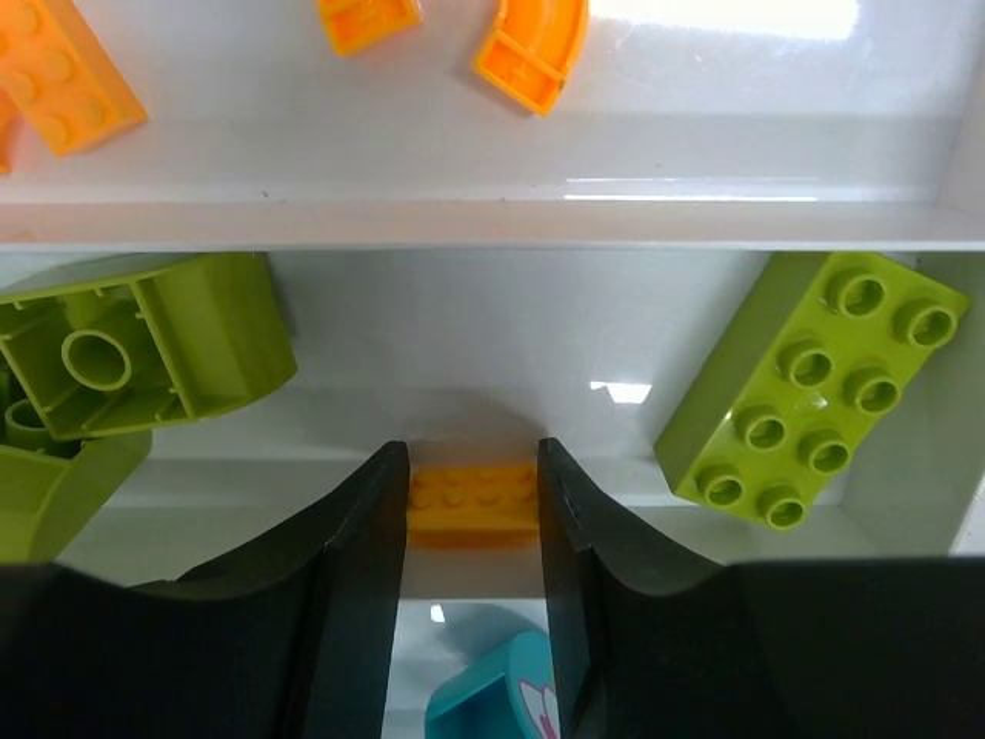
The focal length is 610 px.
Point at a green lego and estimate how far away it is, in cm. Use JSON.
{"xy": [822, 347], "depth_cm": 11.9}
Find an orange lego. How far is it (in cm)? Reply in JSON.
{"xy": [59, 76], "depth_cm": 10.7}
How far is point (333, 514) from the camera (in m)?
0.10
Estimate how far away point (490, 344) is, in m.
0.14
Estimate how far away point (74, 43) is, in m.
0.11
